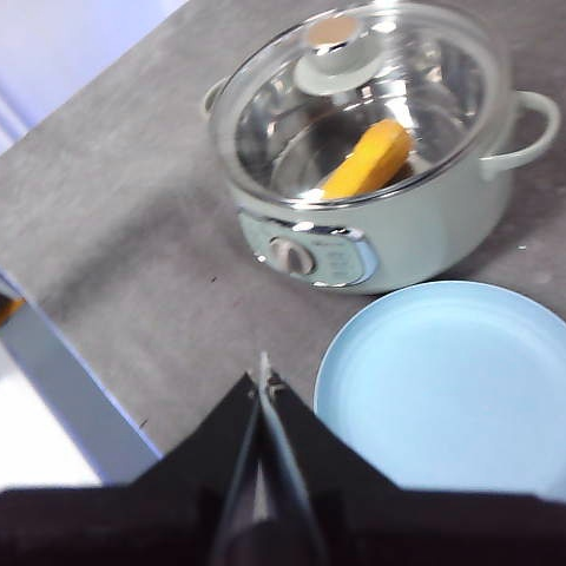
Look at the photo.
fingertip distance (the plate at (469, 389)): 31.7cm
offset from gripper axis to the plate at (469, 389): right 15.8cm and down 15.0cm
